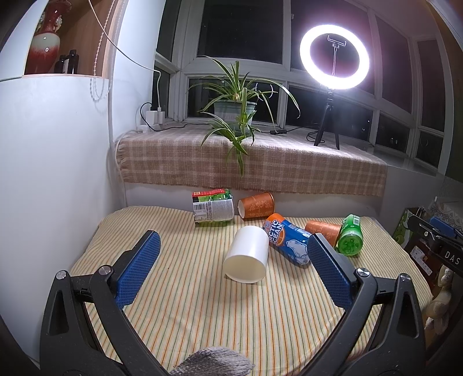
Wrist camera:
The white cup at (246,258) is roughly 2.6 in across.
Checking the striped table at (202,318) against the green bottle at (351,236), the farther from the camera turns out to be the green bottle.
Comparing the blue bottle at (289,239) with the green-labelled jar at (213,205), the nearer to the camera is the blue bottle.
Going straight from the green bottle at (351,236) to the green-labelled jar at (213,205) covers 12.9 in.
